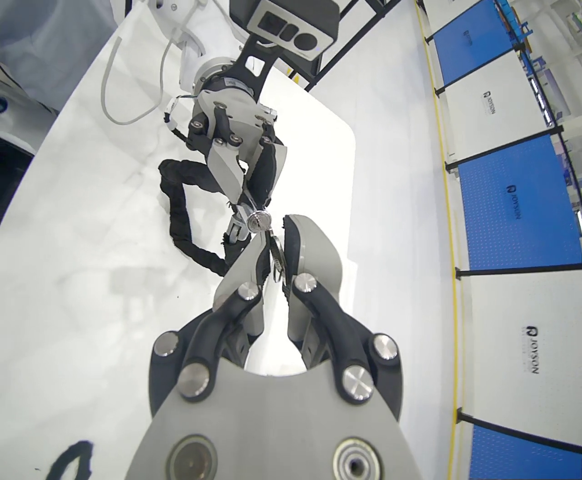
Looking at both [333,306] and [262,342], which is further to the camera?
[262,342]

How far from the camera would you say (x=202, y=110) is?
7.23 inches

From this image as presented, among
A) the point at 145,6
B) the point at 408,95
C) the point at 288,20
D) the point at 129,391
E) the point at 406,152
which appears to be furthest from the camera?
the point at 408,95

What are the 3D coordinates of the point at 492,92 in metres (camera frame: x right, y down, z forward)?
(2.425, -1.628, 2.272)

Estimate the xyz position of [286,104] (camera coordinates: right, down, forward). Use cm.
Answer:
(0.3, -31.6, 53.3)

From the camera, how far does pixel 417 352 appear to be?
5.805 feet

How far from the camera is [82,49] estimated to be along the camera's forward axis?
1.162ft

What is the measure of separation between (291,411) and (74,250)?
1.176 ft

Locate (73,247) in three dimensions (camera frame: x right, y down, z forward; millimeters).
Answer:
(-282, 21, 273)

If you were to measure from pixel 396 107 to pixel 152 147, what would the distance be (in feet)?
8.789

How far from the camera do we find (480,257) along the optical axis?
2158mm

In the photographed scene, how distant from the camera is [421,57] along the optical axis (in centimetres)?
307.3

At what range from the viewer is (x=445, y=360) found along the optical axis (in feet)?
6.656

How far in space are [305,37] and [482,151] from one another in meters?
3.176

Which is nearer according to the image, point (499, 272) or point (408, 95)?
point (499, 272)

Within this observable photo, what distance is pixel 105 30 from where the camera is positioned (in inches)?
14.03

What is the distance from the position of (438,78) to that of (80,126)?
423.1cm

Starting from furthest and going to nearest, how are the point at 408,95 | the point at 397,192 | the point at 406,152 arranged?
the point at 408,95, the point at 406,152, the point at 397,192

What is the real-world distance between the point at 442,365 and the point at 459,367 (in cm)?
33.0

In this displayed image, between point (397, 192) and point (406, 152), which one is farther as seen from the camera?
point (406, 152)

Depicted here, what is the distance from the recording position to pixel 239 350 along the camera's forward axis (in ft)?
0.258

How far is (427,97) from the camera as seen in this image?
9.368ft

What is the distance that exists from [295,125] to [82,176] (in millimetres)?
440
